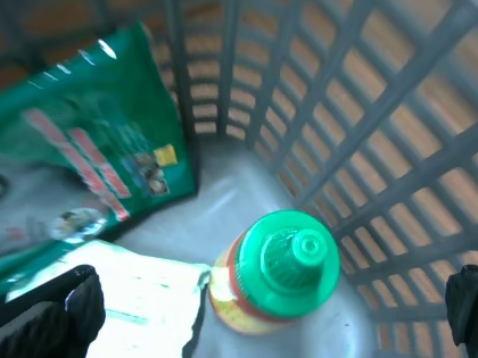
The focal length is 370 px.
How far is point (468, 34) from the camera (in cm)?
12.2
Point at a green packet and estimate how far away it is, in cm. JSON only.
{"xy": [58, 159], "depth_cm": 19.9}
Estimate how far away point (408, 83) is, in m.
0.153
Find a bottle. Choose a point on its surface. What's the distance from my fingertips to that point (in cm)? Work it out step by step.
Where the fingertips would meet: pixel (277, 284), depth ≈ 9.5 cm
Bottle: pixel (275, 272), depth ≈ 13.0 cm
Forward = object depth − fingertip depth = 13.0 − 9.5 = 3.5 cm
Right of the fingertips ≈ -0.1 cm
Down from the fingertips ≈ 0.8 cm
Total distance = √(forward² + right² + down²) = √(3.5² + (-0.1)² + 0.8²) = 3.6 cm
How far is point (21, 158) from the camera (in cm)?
18.5
